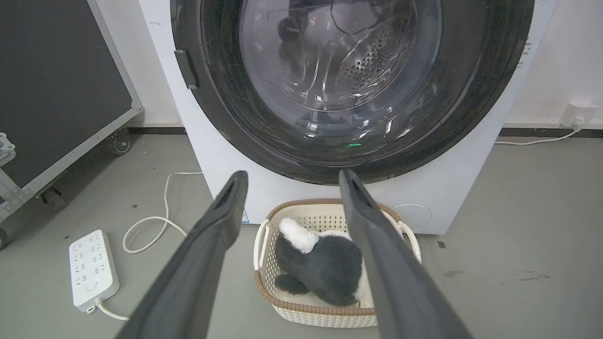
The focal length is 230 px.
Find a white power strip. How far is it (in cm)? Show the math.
Position in the image: (95, 283)
Endpoints: (71, 277), (114, 266)
Size in pixels = √((114 - 71)² + (277 - 266)²) = 44 px
Physical size ≈ 11.4 cm
Distance = focal length · physical size / size in pixels = 230 · 11.4 / 44 = 59.6 cm
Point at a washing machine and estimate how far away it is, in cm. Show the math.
Position in the image: (323, 86)
Endpoints: (180, 117), (505, 117)
Size in pixels = 505 - 180 = 325 px
Physical size ≈ 59.4 cm
Distance = focal length · physical size / size in pixels = 230 · 59.4 / 325 = 42.0 cm
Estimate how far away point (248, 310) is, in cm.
50.4
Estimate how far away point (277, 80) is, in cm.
42.0
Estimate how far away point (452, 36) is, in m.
0.309
